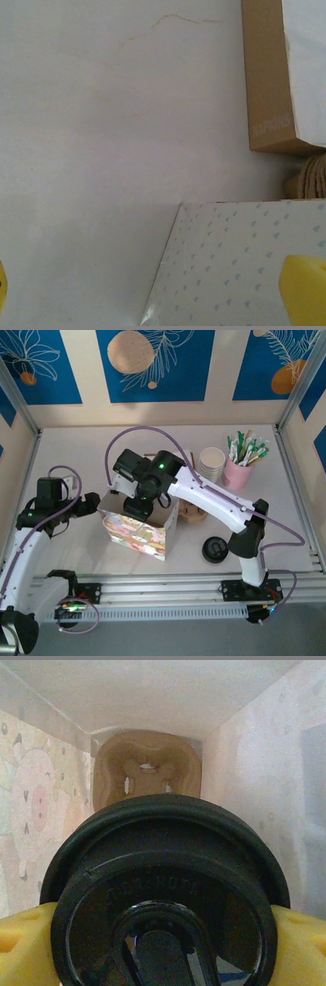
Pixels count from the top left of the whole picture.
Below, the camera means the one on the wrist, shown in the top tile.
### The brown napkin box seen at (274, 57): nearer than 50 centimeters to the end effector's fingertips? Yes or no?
Yes

